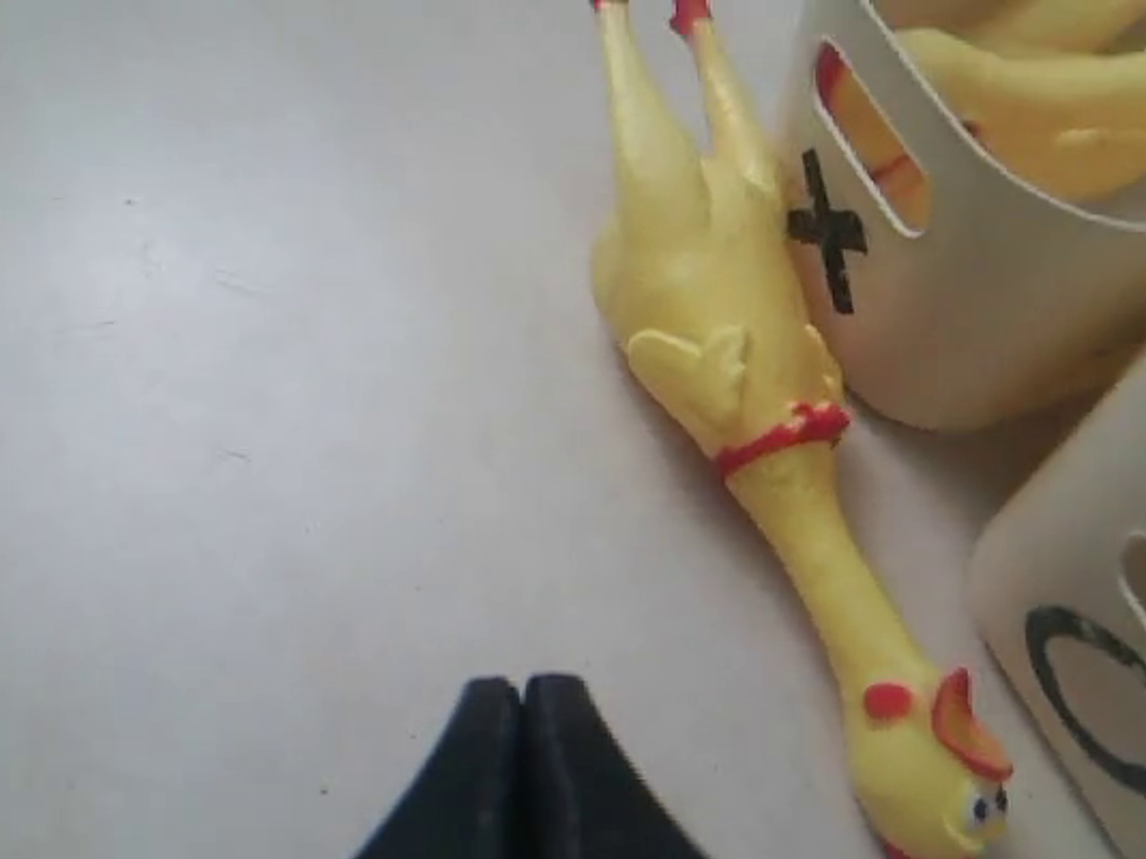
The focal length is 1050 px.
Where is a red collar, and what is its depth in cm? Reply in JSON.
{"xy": [818, 424], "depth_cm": 36.6}
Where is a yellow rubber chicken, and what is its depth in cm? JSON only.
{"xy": [694, 280], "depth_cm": 37.1}
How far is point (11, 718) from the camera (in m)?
0.359
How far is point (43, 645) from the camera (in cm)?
37.1
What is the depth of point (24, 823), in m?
0.345
